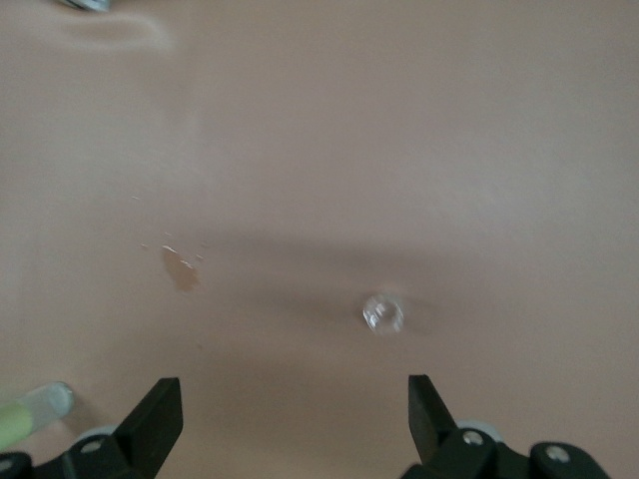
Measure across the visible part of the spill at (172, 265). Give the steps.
Physical size ≈ 8.4 cm
Edge pixels: (161, 254), (194, 286)
Size in pixels = √((194 − 161)² + (286 − 254)²) = 46 px
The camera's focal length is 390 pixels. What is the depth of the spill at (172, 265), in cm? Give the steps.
Distance = focal length × physical size ÷ size in pixels = 390 × 8.4 ÷ 46 = 71.2 cm
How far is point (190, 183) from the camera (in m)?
0.657
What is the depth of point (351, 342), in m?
0.599
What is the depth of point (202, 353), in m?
0.675
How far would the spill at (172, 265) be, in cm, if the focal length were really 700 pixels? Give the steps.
Distance = focal length × physical size ÷ size in pixels = 700 × 8.4 ÷ 46 = 127.8 cm
